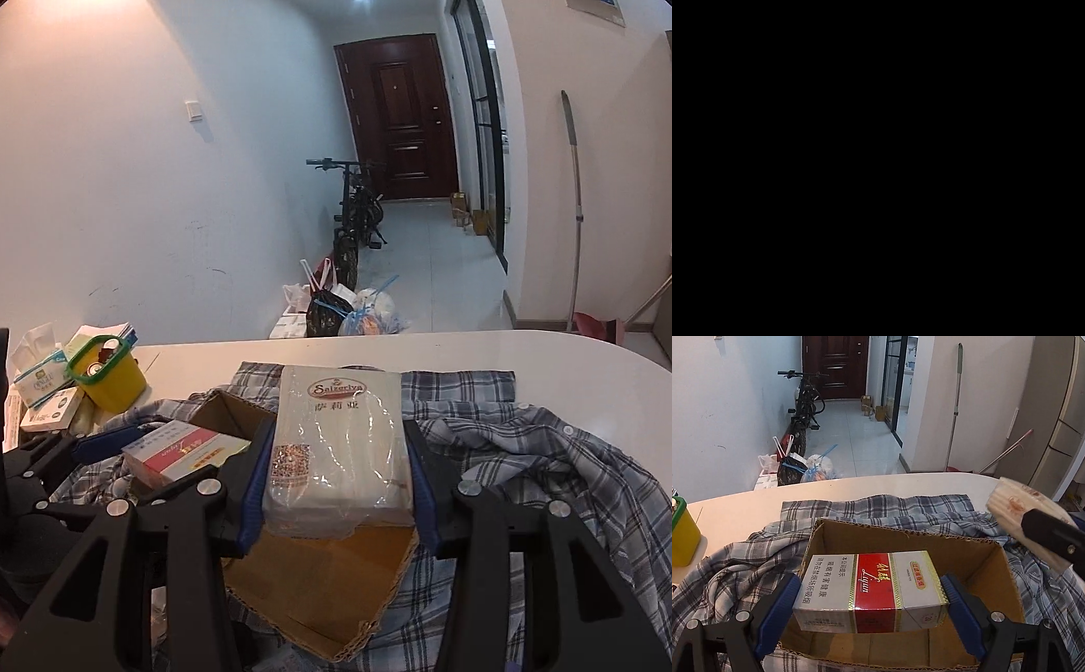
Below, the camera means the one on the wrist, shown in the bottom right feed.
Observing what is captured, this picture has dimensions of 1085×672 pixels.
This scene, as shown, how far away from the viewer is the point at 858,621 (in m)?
0.09

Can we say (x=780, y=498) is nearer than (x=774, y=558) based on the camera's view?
No

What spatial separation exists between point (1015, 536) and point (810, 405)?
96.45 inches

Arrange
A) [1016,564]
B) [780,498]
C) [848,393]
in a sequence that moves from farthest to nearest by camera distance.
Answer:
[848,393]
[780,498]
[1016,564]

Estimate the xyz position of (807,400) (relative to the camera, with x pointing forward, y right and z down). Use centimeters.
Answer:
(197.4, -78.9, -120.4)

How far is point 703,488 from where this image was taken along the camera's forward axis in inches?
25.18

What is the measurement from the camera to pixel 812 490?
380mm

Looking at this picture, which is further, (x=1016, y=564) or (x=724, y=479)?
(x=724, y=479)

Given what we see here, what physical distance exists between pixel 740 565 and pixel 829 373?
392.2cm

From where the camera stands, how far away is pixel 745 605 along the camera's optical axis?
193mm

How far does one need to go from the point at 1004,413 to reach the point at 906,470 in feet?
3.54

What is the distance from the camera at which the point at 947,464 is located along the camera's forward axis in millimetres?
1559

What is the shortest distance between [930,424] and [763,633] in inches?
60.90

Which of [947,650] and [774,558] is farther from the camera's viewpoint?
[774,558]

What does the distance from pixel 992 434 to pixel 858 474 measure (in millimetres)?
1272

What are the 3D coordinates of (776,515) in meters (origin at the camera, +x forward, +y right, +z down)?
(0.322, -0.181, 0.017)

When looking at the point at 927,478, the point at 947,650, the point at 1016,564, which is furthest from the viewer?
the point at 927,478

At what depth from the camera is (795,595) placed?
0.10 m

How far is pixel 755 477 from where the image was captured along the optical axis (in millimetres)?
1277

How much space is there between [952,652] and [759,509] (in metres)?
0.39

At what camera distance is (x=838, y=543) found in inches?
8.14

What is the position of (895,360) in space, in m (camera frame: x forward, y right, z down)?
(1.998, 0.223, -1.778)

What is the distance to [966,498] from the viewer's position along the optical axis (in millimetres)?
403
